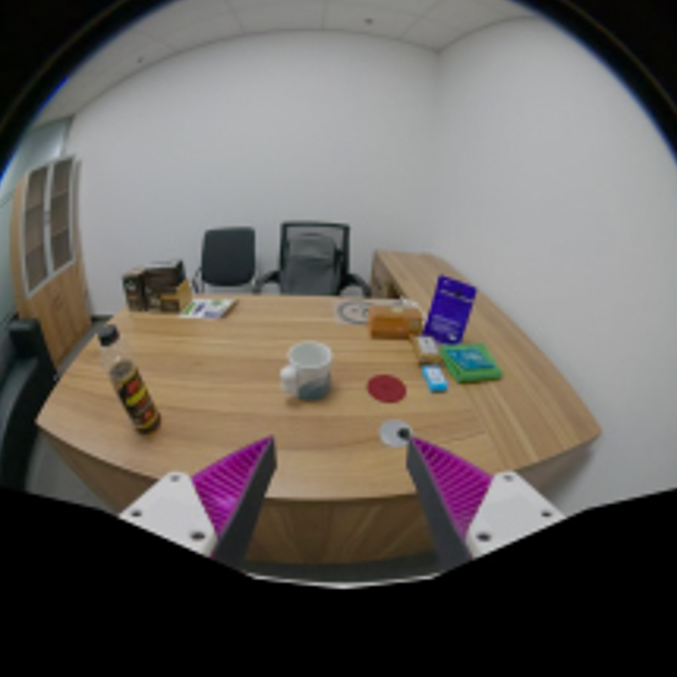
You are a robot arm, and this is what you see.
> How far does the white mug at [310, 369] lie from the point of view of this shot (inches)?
20.6 in
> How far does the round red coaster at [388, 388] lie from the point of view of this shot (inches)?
24.4 in
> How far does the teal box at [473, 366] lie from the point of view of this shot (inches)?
25.8 in
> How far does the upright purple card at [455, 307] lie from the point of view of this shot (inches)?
29.4 in
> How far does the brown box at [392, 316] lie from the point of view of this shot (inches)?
29.8 in
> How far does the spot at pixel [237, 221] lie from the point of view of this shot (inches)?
70.3 in
